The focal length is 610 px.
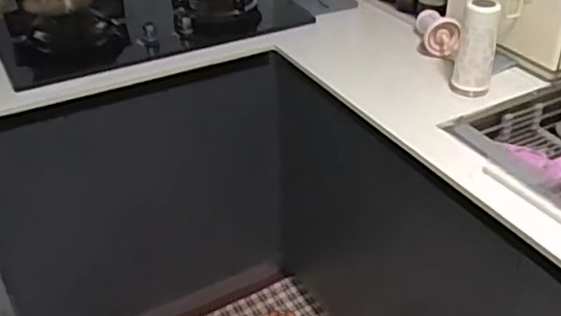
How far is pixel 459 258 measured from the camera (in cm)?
162.6

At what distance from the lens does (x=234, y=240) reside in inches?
80.00

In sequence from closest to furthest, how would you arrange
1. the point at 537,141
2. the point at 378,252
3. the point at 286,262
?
the point at 537,141 → the point at 378,252 → the point at 286,262

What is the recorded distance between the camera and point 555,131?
130.7cm

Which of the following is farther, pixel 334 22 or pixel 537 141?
pixel 334 22

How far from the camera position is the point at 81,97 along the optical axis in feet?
4.855

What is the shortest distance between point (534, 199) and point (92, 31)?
1.146 metres

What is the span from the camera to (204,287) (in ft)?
6.693

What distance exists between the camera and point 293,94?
5.353 ft

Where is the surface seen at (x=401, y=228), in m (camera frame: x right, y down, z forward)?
(0.355, 0.206, 1.784)

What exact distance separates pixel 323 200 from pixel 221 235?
1.223ft

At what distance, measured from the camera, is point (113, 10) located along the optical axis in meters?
1.564

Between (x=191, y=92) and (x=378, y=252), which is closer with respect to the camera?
(x=191, y=92)

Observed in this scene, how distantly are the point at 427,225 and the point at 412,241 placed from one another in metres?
0.076

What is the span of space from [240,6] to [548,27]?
31.88 inches

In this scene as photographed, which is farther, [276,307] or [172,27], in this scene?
[276,307]

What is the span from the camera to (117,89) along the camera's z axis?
5.000 feet

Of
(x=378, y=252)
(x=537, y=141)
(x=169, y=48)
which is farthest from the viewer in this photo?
(x=378, y=252)

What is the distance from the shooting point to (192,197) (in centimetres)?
198.2

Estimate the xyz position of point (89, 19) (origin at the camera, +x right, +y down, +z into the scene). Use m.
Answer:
(-0.476, -0.345, 1.549)

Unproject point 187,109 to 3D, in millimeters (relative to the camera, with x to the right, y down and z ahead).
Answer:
(-261, -138, 1742)

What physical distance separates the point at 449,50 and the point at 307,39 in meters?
0.429

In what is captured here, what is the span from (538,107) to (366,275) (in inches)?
31.64
